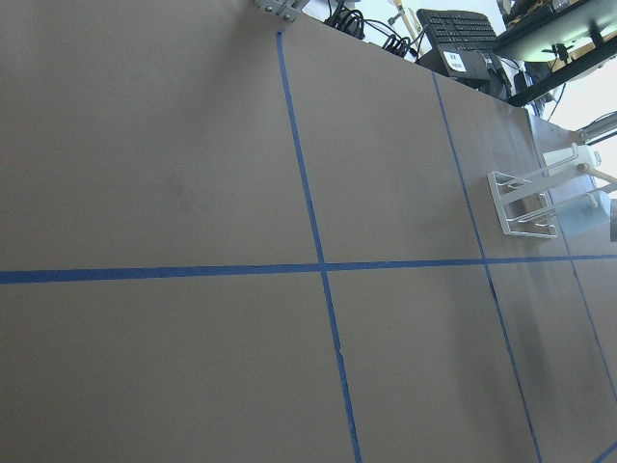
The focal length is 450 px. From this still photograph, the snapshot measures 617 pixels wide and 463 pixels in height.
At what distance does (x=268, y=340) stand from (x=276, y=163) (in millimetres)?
219

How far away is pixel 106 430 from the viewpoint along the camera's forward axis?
1.169 feet

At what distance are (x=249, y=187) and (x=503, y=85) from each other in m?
1.079

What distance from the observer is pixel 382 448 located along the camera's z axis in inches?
20.77

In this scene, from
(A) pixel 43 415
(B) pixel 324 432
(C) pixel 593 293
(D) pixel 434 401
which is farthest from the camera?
(C) pixel 593 293

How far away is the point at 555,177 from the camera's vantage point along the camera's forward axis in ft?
2.690

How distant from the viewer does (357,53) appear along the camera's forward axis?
29.73 inches

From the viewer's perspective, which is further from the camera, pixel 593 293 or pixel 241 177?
pixel 593 293

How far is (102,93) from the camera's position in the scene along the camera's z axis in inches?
17.47

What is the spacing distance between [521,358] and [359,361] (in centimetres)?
39.7

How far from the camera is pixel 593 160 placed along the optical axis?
0.822 meters

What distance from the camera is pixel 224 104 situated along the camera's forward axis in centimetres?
53.8

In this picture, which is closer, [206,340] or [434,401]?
[206,340]

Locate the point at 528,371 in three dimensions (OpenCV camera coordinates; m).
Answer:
(0.387, 0.242, 0.788)

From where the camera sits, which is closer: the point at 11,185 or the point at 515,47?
the point at 11,185

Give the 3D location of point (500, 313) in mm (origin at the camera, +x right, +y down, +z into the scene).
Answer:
(338, 141, 789)

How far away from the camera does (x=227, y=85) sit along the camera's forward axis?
0.550 m

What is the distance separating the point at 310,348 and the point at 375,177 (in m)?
0.295

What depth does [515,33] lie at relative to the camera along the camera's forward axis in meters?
1.090

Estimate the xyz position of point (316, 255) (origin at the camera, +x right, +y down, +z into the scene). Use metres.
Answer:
(0.009, 0.026, 0.557)

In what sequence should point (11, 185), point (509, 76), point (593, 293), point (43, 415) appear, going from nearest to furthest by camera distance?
point (43, 415) → point (11, 185) → point (593, 293) → point (509, 76)

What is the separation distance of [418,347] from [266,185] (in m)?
0.309

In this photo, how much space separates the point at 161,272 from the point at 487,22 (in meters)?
1.435
